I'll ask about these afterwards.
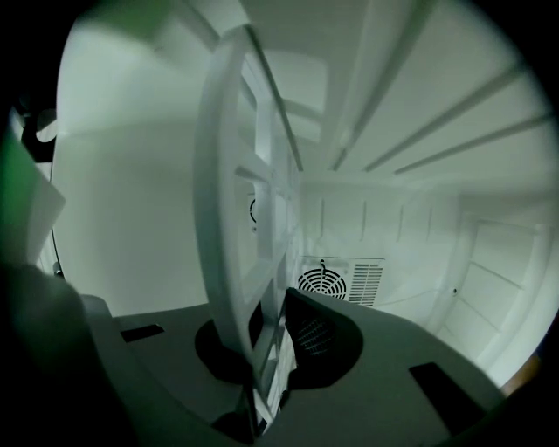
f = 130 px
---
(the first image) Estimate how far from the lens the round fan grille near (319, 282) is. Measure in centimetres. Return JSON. {"estimate_cm": 18.6}
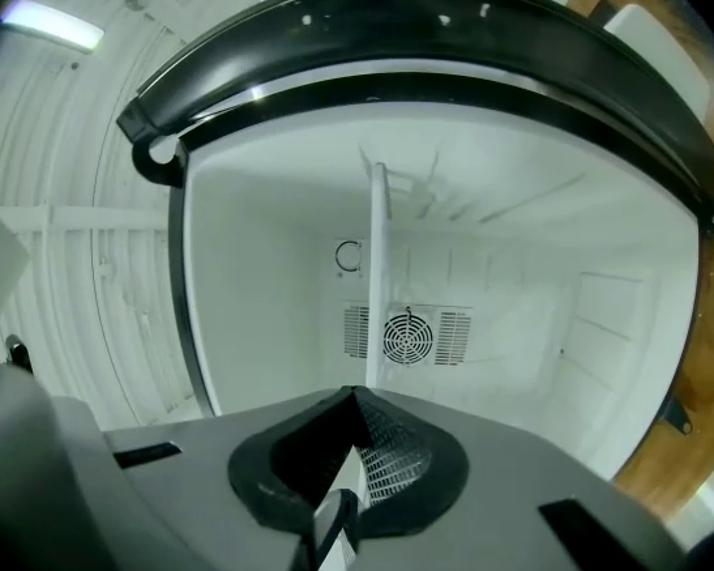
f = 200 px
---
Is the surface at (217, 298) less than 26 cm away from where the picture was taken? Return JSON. {"estimate": true}
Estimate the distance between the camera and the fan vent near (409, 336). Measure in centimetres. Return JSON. {"estimate_cm": 28.9}
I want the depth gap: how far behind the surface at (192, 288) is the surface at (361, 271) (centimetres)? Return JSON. {"estimate_cm": 17.8}
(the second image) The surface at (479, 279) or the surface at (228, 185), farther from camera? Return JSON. {"estimate": "surface at (479, 279)"}
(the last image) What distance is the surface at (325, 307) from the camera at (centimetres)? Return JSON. {"estimate_cm": 30.5}
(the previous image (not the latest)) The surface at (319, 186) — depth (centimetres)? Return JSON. {"estimate_cm": 17.5}
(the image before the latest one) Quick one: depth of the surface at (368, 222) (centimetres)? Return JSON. {"estimate_cm": 16.6}
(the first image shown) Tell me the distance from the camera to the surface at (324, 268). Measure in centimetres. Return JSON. {"estimate_cm": 18.4}
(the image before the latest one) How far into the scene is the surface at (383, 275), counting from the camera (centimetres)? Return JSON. {"estimate_cm": 16.8}
